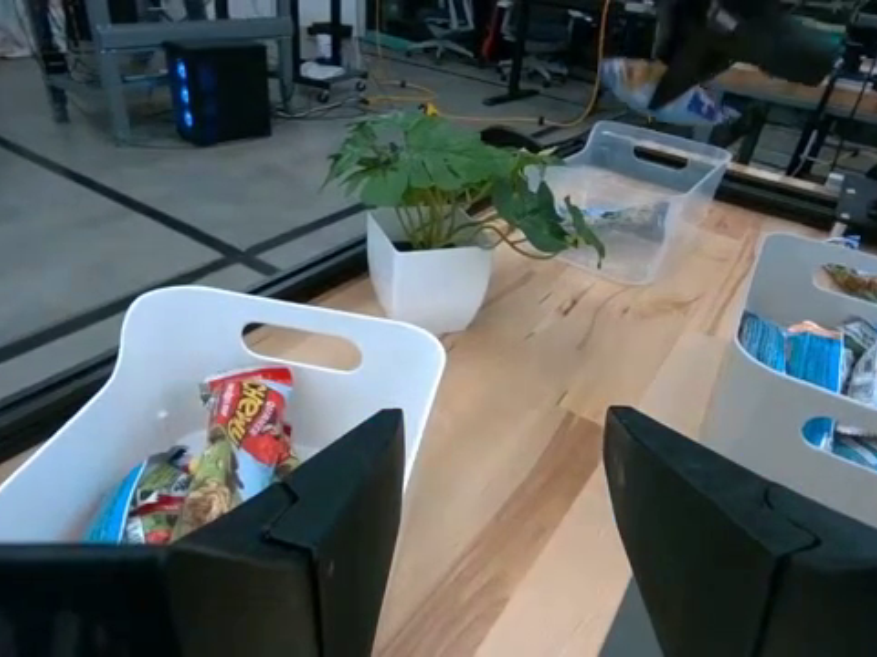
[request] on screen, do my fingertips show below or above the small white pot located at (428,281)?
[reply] Below.
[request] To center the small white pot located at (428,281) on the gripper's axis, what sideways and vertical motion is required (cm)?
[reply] Left 2.8 cm, down 4.0 cm.
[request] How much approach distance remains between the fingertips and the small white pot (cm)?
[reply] About 26.1 cm.
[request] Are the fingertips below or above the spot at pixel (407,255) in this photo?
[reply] Below.
